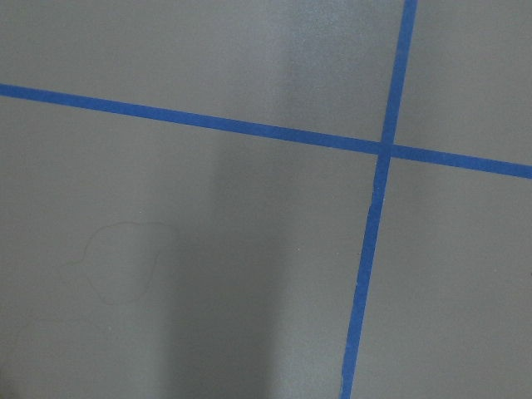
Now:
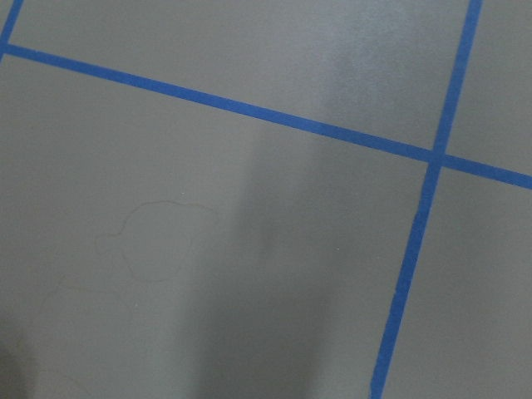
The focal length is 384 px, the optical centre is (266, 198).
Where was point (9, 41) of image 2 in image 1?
out of view
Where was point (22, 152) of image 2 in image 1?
out of view
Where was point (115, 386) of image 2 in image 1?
out of view
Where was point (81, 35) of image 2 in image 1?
out of view
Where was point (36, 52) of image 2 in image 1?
out of view
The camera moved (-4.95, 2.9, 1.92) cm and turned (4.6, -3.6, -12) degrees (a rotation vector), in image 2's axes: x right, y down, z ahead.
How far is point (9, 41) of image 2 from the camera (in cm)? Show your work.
Same point in image 1: out of view, so can't triangulate
Depth by eye ≈ 34.1 cm
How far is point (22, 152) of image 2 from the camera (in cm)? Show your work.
Same point in image 1: out of view, so can't triangulate
Depth by eye ≈ 32.8 cm
